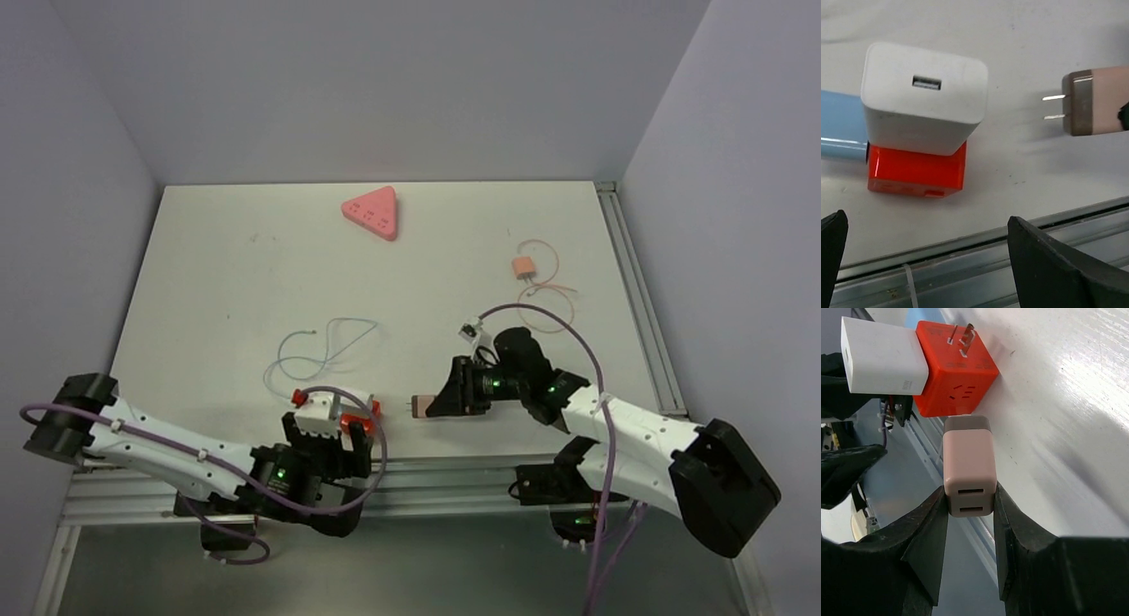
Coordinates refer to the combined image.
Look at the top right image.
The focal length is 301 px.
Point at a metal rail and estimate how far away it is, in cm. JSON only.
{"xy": [1001, 268], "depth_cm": 24.6}
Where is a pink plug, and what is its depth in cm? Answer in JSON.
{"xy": [1093, 100], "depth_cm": 18.7}
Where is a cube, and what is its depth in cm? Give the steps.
Position in the image: (916, 169)
Edges: (868, 173), (965, 169)
Span in pixels = √((965 - 868)² + (173 - 169)²) = 97 px
Physical span ≈ 5.9 cm
Depth = focal length · physical span / span in pixels = 301 · 5.9 / 97 = 18.3 cm
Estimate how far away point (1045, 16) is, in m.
0.295
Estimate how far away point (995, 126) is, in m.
0.264
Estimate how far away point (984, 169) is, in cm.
25.6
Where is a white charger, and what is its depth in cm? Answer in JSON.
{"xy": [924, 95], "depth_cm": 12.8}
